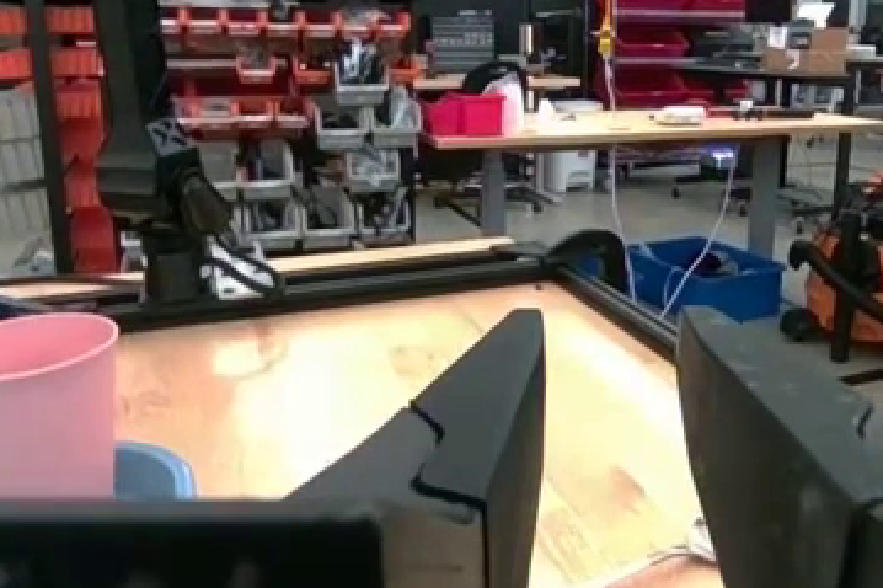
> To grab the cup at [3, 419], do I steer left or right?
left
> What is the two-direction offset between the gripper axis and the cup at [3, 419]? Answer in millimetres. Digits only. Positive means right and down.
[-244, 158]
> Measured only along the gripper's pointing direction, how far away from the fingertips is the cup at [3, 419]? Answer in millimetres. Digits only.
197
